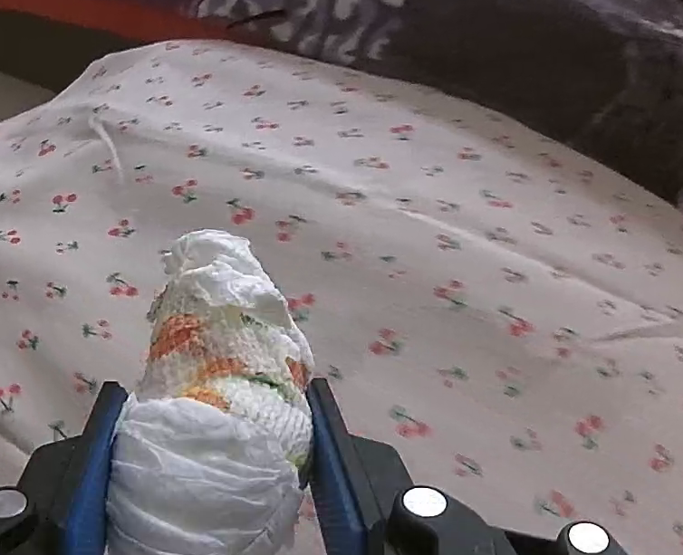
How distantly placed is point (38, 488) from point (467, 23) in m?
0.430

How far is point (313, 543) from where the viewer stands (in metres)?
0.199

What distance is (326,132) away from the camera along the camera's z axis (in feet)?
1.151

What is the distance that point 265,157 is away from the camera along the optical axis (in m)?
0.322

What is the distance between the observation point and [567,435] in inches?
9.35

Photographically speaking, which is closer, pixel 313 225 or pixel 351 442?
pixel 351 442

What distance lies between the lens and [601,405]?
0.811 feet

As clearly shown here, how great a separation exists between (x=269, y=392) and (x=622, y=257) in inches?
11.10

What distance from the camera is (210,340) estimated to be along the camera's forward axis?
0.336 ft

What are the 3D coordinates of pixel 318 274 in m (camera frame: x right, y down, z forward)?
(-0.011, -0.001, 0.277)

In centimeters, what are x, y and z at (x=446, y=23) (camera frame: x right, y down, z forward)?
(9.2, -19.9, 41.1)

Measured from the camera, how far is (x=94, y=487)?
78 mm

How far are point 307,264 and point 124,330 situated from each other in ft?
0.314

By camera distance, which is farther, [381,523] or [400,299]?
[400,299]

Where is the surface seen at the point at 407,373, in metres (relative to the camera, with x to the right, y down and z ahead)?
(0.031, 0.043, 0.252)

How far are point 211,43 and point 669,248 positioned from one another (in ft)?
1.281

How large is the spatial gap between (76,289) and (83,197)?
71mm

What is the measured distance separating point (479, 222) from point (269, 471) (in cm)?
24.4

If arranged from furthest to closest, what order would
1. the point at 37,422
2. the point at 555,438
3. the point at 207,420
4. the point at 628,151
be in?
the point at 628,151
the point at 555,438
the point at 37,422
the point at 207,420

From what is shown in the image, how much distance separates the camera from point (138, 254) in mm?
280

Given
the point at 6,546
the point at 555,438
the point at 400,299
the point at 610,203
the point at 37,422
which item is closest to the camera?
the point at 6,546

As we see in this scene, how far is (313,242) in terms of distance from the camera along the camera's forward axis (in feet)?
0.944

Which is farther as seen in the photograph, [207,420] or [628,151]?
[628,151]
